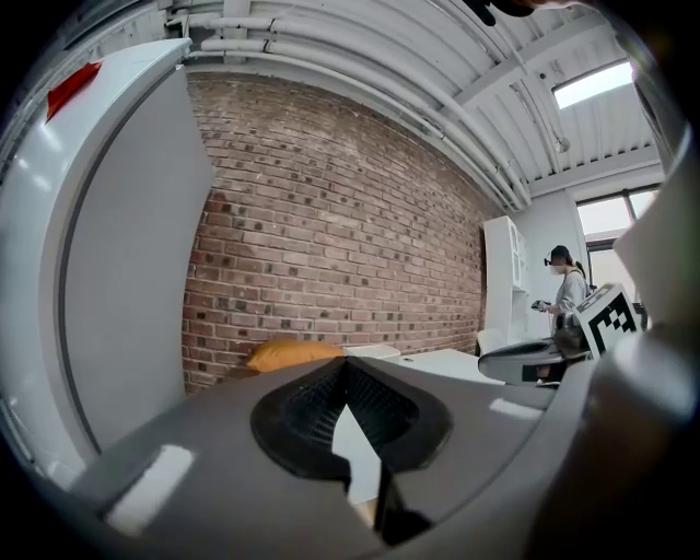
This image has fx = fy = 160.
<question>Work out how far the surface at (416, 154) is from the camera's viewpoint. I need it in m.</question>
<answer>It's 1.148 meters away.</answer>
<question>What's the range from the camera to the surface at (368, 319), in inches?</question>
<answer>33.7 inches.</answer>
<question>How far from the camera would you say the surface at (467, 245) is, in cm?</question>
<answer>The camera is 133.7 centimeters from the surface at (467, 245).</answer>
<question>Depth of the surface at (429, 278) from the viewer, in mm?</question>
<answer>Somewhere near 1070 millimeters.</answer>
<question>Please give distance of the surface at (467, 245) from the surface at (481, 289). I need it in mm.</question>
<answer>Around 494 millimeters.</answer>
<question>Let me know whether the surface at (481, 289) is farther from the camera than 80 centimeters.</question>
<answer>yes</answer>
